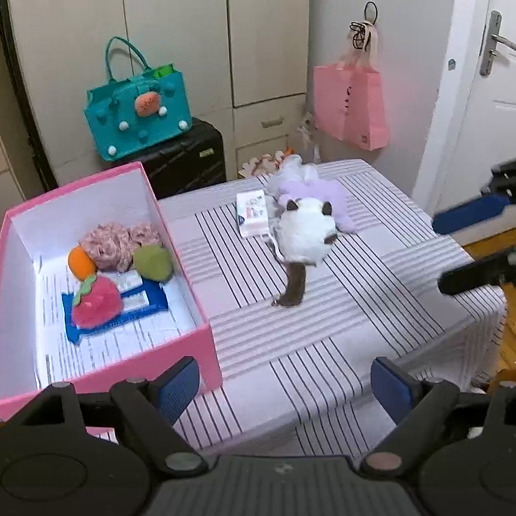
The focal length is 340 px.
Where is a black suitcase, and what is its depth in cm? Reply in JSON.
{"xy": [186, 156], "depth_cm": 97.0}
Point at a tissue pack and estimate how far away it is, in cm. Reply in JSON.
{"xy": [252, 213], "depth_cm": 47.1}
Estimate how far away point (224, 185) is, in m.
0.555
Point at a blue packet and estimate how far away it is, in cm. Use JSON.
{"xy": [135, 309], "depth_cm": 36.0}
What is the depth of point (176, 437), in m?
0.071
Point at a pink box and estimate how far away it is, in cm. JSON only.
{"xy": [204, 341], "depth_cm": 25.2}
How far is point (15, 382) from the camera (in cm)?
24.0
